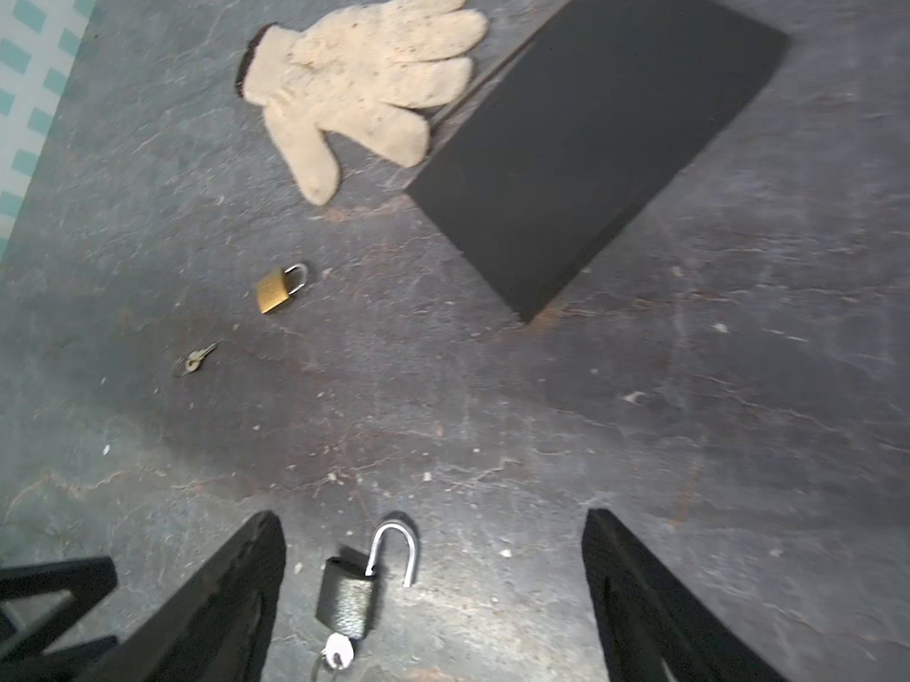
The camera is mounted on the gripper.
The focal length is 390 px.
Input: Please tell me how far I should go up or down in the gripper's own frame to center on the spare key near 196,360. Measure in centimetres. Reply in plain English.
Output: The gripper's vertical error to the spare key near 196,360, expressed in its own frame, is 8.2 centimetres down.
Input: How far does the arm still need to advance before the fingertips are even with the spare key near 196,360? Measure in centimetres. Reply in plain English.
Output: The forward distance from the fingertips along the gripper's pointing direction to the spare key near 196,360 is 20.4 centimetres.
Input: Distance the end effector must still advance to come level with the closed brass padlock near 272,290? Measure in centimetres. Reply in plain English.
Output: Ignoring sideways offset, the closed brass padlock near 272,290 is ahead of the fingertips along the tool axis by 19.7 centimetres.
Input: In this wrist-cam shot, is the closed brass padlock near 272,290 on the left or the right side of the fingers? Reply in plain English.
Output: Measured against the claw, the closed brass padlock near 272,290 lies left.
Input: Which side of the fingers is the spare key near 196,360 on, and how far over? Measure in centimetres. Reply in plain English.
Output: Relative to the jaws, the side-to-side position of the spare key near 196,360 is 18.3 centimetres left.
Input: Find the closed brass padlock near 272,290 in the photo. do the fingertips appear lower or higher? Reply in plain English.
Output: The fingertips are lower in the photo.
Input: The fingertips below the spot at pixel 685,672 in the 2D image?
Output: No.
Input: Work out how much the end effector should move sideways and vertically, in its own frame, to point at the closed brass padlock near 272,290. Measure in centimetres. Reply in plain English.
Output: Aligning the claw with the closed brass padlock near 272,290 in the tool frame takes 11.0 centimetres left and 2.3 centimetres down.
